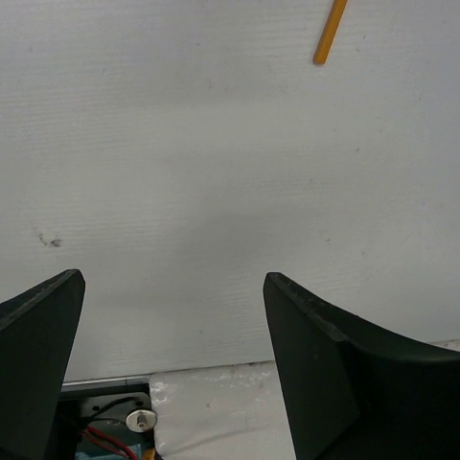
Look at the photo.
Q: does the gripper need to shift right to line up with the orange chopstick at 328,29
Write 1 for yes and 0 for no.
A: 1
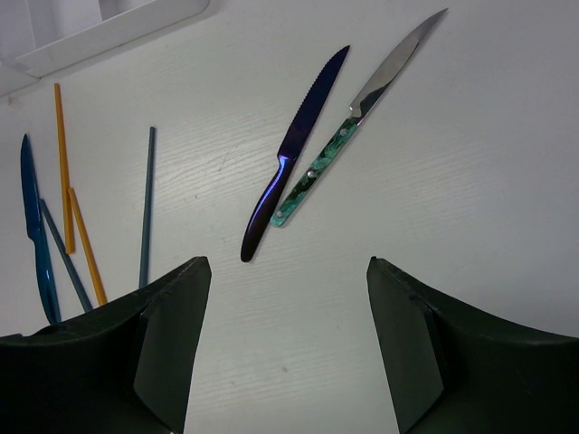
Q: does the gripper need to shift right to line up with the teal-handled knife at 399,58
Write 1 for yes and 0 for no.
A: 1
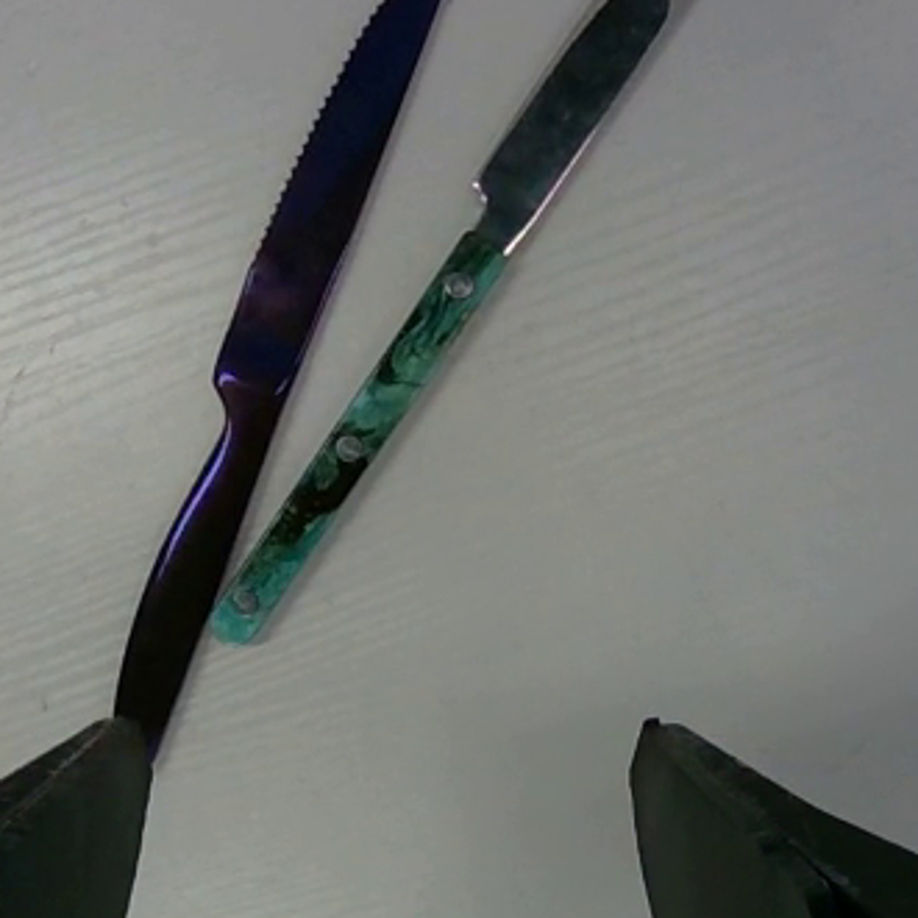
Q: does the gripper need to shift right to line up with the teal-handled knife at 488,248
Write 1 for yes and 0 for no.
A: 1
